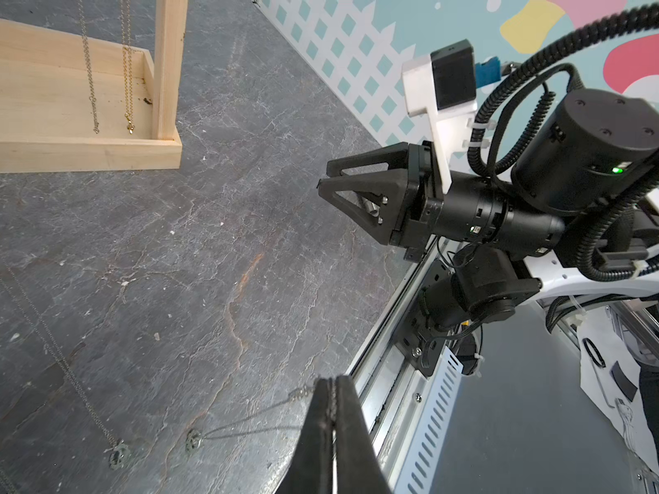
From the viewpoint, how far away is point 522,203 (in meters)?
0.224

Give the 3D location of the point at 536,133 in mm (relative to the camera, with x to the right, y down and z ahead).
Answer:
(156, -80, 205)

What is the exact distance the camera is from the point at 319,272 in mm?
365

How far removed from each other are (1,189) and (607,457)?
88.8 centimetres

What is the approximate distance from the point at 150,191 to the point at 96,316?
5.19 inches

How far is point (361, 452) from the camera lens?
0.211 feet

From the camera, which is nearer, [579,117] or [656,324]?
[579,117]

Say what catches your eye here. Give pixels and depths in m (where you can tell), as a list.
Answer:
- thin silver necklace (192, 440)
- grey stone-look mat (144, 278): 0.259 m

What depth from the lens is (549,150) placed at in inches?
7.39

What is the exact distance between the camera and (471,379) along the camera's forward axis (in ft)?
1.341

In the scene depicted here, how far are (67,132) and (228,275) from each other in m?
0.215

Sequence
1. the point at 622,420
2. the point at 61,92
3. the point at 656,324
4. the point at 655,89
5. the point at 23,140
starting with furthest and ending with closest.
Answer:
the point at 656,324 > the point at 622,420 > the point at 655,89 > the point at 61,92 > the point at 23,140

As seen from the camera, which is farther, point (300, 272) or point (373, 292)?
point (373, 292)

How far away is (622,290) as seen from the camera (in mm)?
324

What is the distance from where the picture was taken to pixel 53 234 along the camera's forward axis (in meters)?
0.239

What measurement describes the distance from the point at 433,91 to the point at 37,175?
0.351m

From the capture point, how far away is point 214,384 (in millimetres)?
249

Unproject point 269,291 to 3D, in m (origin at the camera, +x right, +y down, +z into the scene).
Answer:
(-0.068, 0.047, 0.316)
